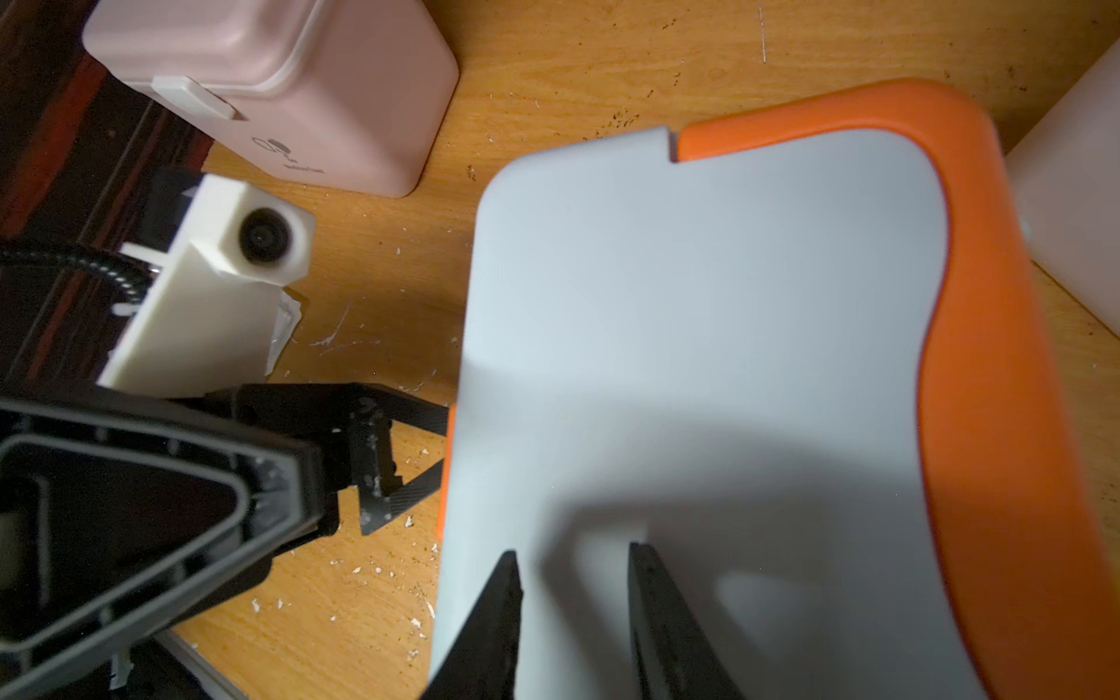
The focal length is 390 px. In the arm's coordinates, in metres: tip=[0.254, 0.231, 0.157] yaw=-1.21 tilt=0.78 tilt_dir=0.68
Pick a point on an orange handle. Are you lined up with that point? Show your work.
Orange handle: at (1001, 364)
Where the gripper would land if lowered vertically: (571, 568)
Error right in the picture: about 0.093 m
Error up in the picture: about 0.043 m
Picture right, in the arm's axes = (cos(yaw), sin(yaw)) = (cos(-1.21), sin(-1.21)) = (0.353, -0.936)
Picture up, in the arm's axes = (-sin(yaw), cos(yaw)) = (0.936, 0.353)
Move = error right * picture right + error up * picture up = 0.093 * (0.353, -0.936) + 0.043 * (0.936, 0.353) = (0.073, -0.072) m
Goal = tip + move = (0.254, 0.231) + (0.073, -0.072) = (0.327, 0.159) m
Distance to move = sqrt(0.073^2 + (-0.072)^2) = 0.103 m
Lined up (within 0.02 m)? 0.103 >= 0.02, so no
